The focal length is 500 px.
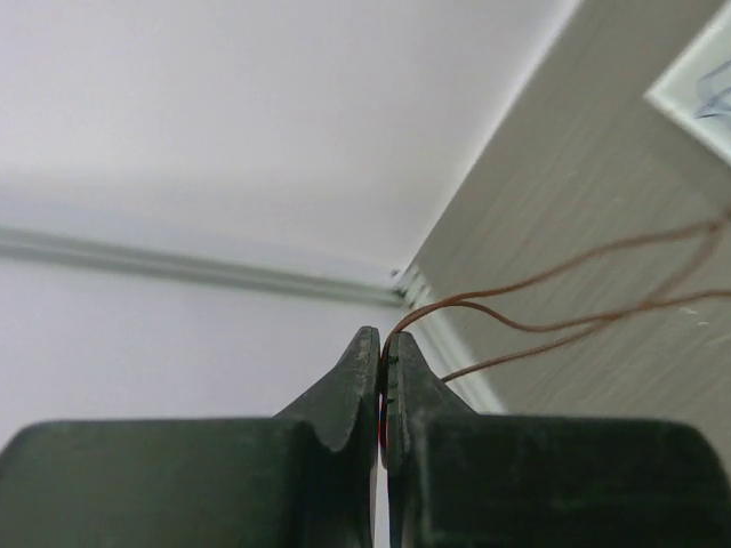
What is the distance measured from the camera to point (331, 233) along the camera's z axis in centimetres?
75.6

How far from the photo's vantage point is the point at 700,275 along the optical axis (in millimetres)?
457

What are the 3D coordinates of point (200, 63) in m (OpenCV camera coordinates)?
(-0.179, -0.229, 0.545)

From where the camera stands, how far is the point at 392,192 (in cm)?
74.2

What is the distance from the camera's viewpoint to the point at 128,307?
1.978 feet

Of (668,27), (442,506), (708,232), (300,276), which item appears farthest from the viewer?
(300,276)

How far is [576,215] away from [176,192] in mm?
493

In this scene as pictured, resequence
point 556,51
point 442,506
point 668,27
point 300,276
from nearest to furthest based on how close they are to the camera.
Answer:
point 442,506 → point 668,27 → point 556,51 → point 300,276

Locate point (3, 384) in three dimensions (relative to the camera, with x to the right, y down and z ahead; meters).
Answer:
(-0.332, 0.101, 0.465)

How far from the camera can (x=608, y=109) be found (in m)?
0.564

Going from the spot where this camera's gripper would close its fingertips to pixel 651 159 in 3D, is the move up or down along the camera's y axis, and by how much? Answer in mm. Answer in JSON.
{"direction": "up", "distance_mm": 142}

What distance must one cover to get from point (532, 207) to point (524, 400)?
248mm

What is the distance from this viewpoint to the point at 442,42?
24.33 inches

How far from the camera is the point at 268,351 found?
25.72 inches

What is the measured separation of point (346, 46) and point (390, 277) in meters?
0.395

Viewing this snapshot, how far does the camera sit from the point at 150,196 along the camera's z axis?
24.47 inches

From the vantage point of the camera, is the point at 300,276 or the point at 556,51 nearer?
the point at 556,51

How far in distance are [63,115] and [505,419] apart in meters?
0.623

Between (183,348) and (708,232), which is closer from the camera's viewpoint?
(708,232)

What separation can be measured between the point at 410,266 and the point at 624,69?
1.394ft

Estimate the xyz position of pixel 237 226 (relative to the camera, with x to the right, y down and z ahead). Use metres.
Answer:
(-0.177, -0.065, 0.692)

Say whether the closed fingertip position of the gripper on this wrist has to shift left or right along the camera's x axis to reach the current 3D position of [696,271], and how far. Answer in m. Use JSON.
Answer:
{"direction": "right", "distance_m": 0.316}

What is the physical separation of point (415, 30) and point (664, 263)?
39.1 centimetres

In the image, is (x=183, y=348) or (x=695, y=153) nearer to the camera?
(x=695, y=153)

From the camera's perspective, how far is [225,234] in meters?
0.693

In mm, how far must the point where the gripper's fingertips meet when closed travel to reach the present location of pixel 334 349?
575

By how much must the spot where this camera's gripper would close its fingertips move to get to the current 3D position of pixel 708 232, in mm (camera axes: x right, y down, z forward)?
(325, -59, 307)
